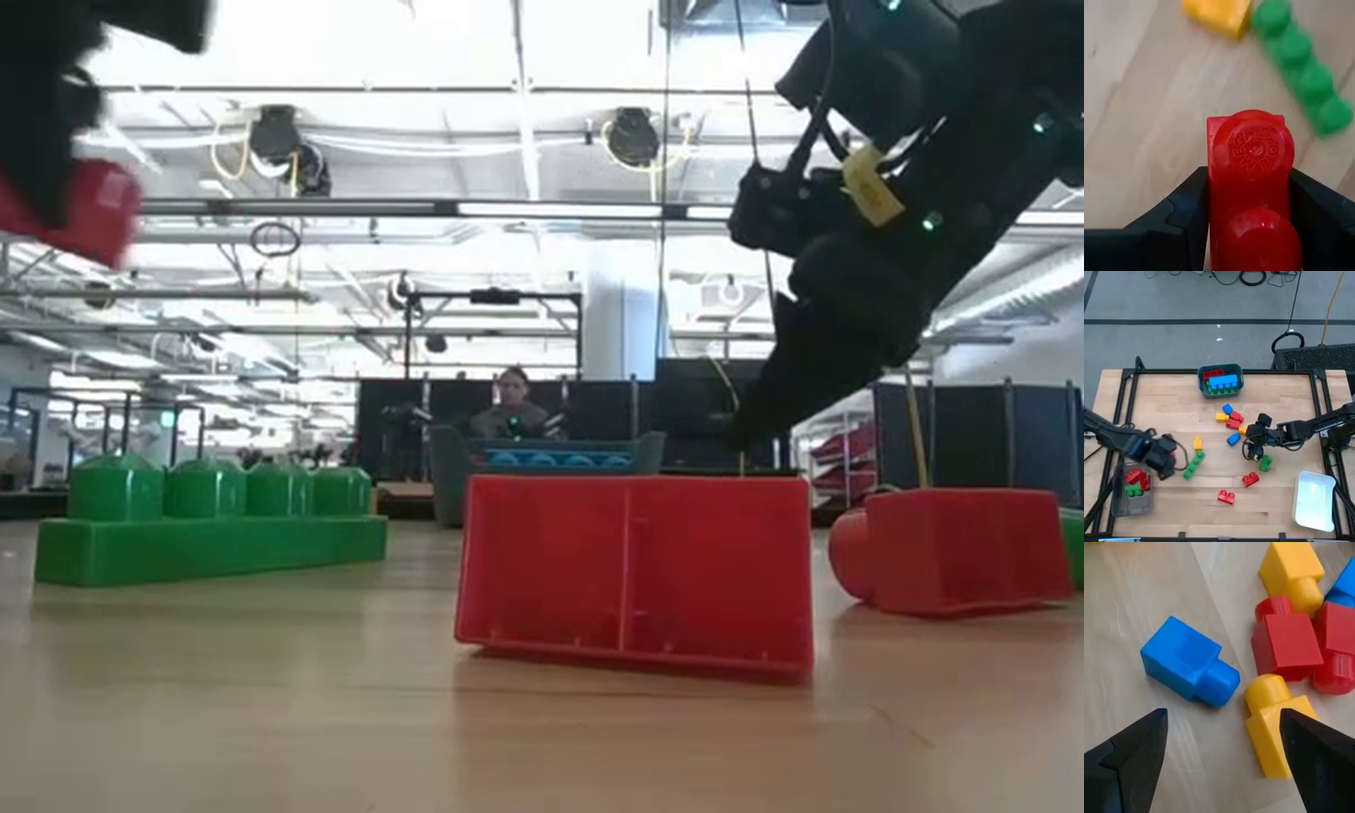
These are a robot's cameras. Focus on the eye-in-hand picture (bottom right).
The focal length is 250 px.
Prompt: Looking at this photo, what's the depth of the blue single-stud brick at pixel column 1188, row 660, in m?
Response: 0.146 m

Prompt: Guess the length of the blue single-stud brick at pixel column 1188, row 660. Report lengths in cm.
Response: 5.9 cm

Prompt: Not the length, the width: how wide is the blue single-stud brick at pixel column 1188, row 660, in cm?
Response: 4.0 cm

